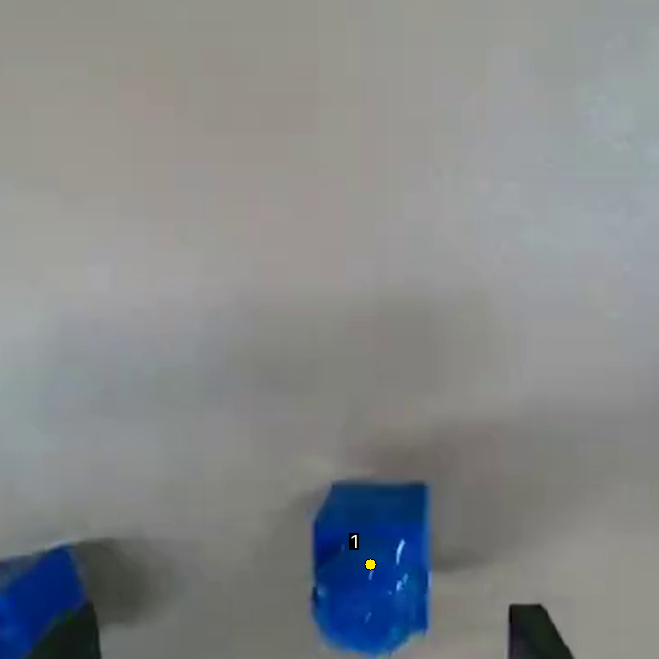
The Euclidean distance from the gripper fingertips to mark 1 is 2.8 cm.
